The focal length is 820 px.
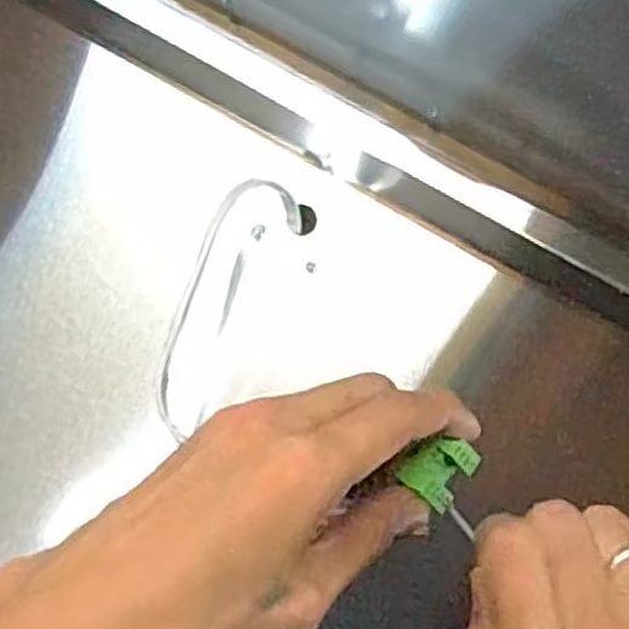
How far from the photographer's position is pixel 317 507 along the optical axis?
278 millimetres

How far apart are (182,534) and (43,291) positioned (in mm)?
309

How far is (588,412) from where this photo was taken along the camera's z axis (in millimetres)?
551

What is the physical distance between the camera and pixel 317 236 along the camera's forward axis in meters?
0.500

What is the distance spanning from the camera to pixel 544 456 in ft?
1.827

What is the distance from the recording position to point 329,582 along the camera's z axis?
0.297 m

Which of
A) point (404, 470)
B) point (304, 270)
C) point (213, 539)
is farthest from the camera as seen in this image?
point (304, 270)

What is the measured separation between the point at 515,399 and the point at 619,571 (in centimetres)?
27.1

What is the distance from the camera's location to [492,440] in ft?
1.821

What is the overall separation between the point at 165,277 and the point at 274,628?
280 mm

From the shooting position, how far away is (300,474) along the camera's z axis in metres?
0.274

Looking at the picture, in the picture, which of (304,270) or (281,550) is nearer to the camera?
(281,550)

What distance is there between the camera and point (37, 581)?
10.94 inches

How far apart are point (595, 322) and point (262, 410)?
32.0cm

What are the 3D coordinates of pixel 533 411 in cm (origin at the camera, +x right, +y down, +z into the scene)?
(14.8, 6.4, 55.2)

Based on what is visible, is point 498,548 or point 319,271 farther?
point 319,271

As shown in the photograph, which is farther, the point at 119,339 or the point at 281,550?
the point at 119,339

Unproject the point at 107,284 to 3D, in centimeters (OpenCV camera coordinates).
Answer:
(-12.8, -2.1, 52.6)

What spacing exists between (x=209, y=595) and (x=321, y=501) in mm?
44

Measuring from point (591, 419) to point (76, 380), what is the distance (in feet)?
1.100

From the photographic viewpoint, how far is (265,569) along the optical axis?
27.5cm

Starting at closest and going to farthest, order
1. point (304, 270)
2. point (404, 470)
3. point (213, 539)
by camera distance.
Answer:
point (213, 539)
point (404, 470)
point (304, 270)

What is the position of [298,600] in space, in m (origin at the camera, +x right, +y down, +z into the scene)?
(-0.004, 0.094, 0.287)
